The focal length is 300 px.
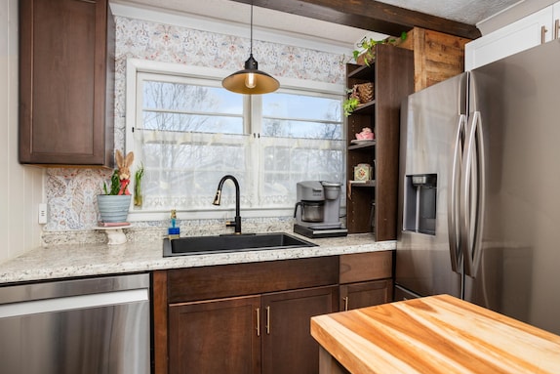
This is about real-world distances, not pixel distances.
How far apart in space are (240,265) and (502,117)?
1440 mm

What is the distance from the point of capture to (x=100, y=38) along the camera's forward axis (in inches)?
65.9

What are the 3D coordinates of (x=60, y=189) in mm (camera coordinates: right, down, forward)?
(-1415, 19, 1920)

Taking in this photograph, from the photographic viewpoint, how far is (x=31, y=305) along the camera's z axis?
130 centimetres

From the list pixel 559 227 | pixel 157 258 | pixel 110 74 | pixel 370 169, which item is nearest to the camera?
pixel 559 227

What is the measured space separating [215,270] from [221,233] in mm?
636

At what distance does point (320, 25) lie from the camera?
92.5 inches

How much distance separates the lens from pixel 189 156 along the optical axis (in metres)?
2.21

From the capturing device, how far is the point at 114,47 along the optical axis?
6.55ft

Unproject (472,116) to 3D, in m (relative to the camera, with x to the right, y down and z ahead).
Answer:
(0.93, -0.34, 1.48)

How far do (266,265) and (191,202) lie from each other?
2.75 ft

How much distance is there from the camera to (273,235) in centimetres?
228

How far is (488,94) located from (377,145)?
0.70 metres

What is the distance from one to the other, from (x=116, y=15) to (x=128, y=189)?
119cm

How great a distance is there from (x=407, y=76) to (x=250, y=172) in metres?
1.32

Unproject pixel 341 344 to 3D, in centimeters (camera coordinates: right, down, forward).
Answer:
(14, 36, 70)

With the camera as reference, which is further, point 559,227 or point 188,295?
point 188,295

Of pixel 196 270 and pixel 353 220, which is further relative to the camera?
pixel 353 220

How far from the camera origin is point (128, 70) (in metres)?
2.05

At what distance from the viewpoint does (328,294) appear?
71.5 inches

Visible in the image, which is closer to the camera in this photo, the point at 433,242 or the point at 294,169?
the point at 433,242

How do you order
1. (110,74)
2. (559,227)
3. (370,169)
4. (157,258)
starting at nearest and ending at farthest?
(559,227), (157,258), (110,74), (370,169)

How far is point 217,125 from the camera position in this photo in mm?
2312
